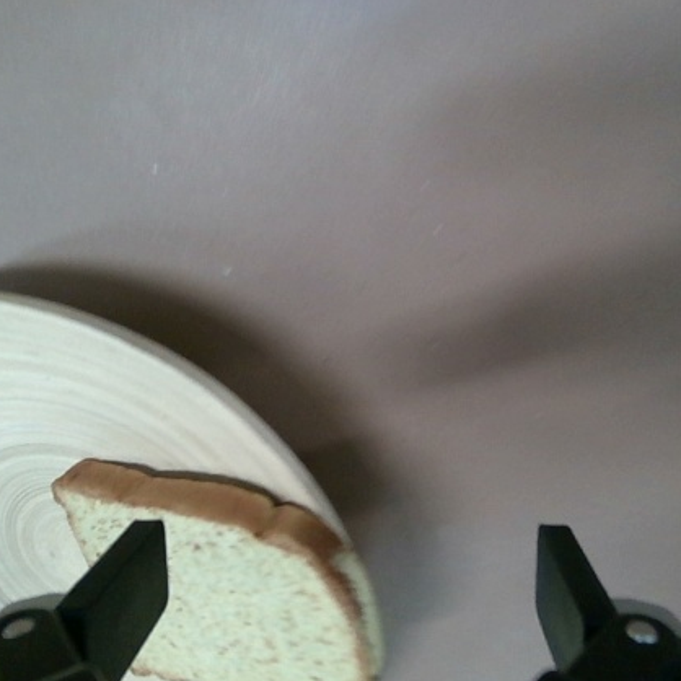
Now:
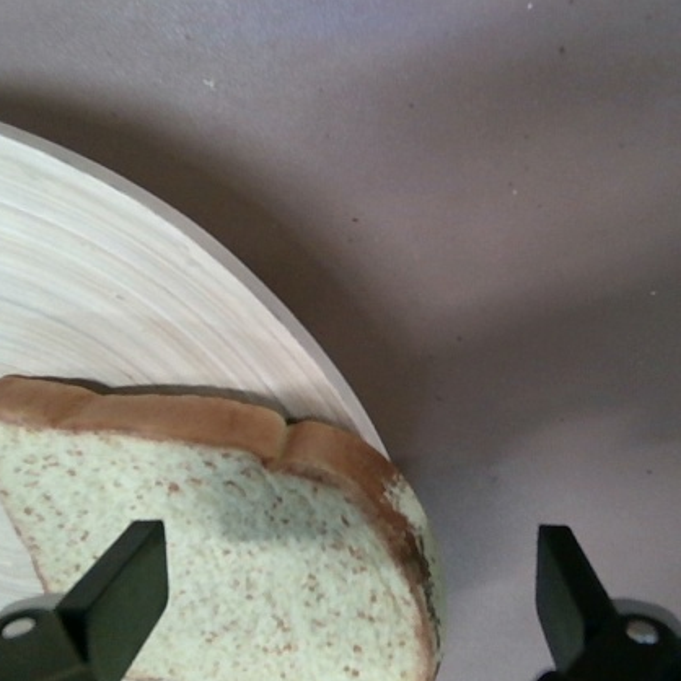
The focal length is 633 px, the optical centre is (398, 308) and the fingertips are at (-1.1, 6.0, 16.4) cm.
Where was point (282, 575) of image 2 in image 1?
[268, 610]
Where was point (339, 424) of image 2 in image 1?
[308, 509]
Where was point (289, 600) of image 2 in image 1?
[273, 627]
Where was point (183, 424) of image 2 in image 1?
[204, 505]
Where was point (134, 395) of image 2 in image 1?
[173, 479]
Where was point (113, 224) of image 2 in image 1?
[160, 378]
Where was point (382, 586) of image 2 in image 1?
[332, 621]
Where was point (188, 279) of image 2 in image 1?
[207, 412]
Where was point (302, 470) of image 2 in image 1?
[277, 542]
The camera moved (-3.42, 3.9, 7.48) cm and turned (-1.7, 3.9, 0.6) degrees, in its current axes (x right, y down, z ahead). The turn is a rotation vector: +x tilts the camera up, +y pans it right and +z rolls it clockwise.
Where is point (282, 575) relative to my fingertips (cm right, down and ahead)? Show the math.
Same point in image 1: (268, 610)
Lens distortion: small
Without the rotation = (268, 610) rotated by (1.7, -3.9, -0.6) degrees = (228, 593)
Parallax in x = 228 - 282 = -54 px
Pixels from centre = 228 - 398 = -170 px
Depth = (focal length * move right - pixels from centre * move ahead) / parallax = (633 * (-3.42) - (-170) * 7.48) / (-54) = (-2164.86 - (-1271.6)) / (-54) = -893.26 / (-54) = 16.5 cm
Right of the camera = (x - centre x) * depth / focal length = (282 - 398) * 16.5 / 633 = -3.0 cm
Down from the camera = (y - centre y) * depth / focal length = (575 - 308) * 16.5 / 633 = 7.0 cm
Offset = (right, down, depth) - fingertips = (-3.0, 7.0, 16.5) - (-1.1, 6.0, 16.4) = (-1.9, 1.0, 0.1) cm
Between the fingers? maybe
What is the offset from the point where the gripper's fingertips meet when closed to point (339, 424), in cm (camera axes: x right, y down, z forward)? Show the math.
Same point in image 1: (308, 509)
Lens distortion: small
Without the rotation = (308, 509) rotated by (1.7, -3.9, -0.6) degrees = (267, 492)
Parallax in x = 267 - 339 = -72 px
Pixels from centre = 267 - 398 = -131 px
Depth = (focal length * move right - pixels from centre * move ahead) / parallax = (633 * (-3.42) - (-131) * 7.48) / (-72) = (-2164.86 - (-979.88)) / (-72) = -1184.98 / (-72) = 16.5 cm
Right of the camera = (x - centre x) * depth / focal length = (339 - 398) * 16.5 / 633 = -1.5 cm
Down from the camera = (y - centre y) * depth / focal length = (424 - 308) * 16.5 / 633 = 3.0 cm
Offset = (right, down, depth) - fingertips = (-1.5, 3.0, 16.5) - (-1.1, 6.0, 16.4) = (-0.4, -3.0, 0.1) cm
Between the fingers? no
